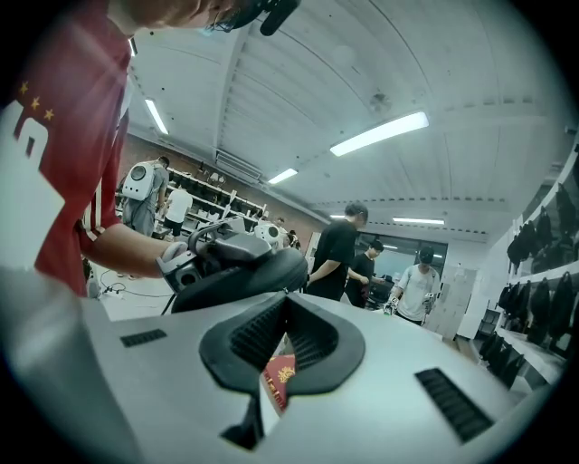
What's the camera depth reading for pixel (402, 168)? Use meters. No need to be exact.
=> 1.8 meters
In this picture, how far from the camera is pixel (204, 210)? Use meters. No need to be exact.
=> 3.4 meters
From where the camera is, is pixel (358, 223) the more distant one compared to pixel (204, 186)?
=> nope
